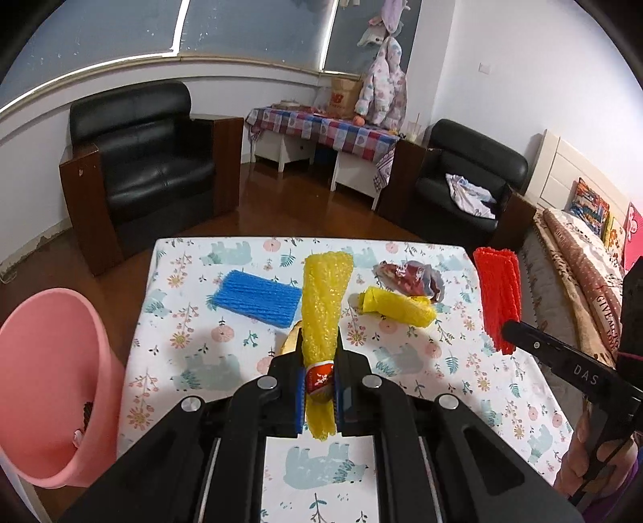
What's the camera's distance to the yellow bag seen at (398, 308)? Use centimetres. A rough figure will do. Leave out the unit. 27
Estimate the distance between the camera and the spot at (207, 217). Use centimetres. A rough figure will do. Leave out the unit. 119
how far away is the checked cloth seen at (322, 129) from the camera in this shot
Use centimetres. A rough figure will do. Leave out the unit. 152
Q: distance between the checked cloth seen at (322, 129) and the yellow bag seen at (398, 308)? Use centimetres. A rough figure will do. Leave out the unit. 163
